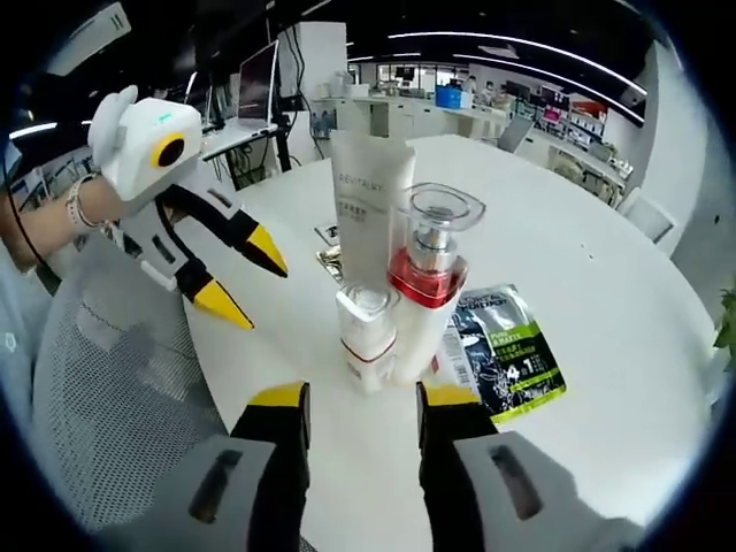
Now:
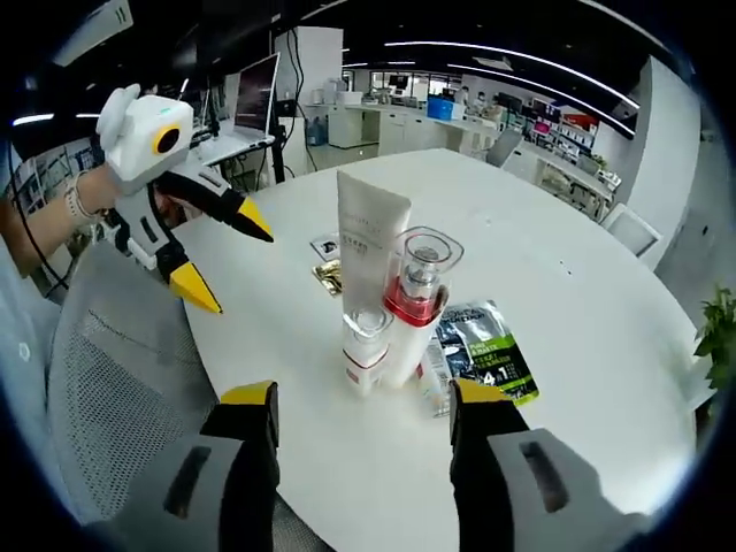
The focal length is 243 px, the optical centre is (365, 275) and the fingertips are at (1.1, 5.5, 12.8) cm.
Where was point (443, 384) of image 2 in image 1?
[463, 380]
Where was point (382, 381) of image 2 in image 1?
[392, 376]
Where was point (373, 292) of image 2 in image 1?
[375, 267]
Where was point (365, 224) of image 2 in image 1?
[362, 186]
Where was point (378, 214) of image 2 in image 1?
[378, 172]
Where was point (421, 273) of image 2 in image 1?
[433, 233]
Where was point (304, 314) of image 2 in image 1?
[306, 303]
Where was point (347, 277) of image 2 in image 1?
[346, 253]
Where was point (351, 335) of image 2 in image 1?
[349, 320]
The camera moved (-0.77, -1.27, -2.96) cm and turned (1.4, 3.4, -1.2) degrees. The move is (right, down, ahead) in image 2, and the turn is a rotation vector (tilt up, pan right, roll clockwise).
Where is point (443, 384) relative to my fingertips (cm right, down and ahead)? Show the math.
Match in image 1: (463, 380)
Lens distortion: too large to triangulate
Depth by eye: about 20.6 cm
Right of the camera: about 7.5 cm
Down from the camera: about 10.4 cm
Offset = (right, down, depth) - fingertips = (7.5, 10.4, 20.6) - (1.1, 5.5, 12.8) = (6.4, 4.9, 7.8) cm
If I closed now, would that point be between the fingertips? no
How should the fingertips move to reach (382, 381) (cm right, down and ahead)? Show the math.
Match in image 1: (392, 376)
Lens distortion: small
Corrected for the turn = (392, 376) rotated by (-1.4, -3.4, 1.2) degrees = (375, 383)
Shift in x = 375 - 382 = -7 px, too small to triangulate
Depth by eye: about 22.8 cm
Right of the camera: about 1.7 cm
Down from the camera: about 10.6 cm
Offset = (right, down, depth) - fingertips = (1.7, 10.6, 22.8) - (1.1, 5.5, 12.8) = (0.6, 5.1, 10.0) cm
If I closed now, would that point be between the fingertips? no
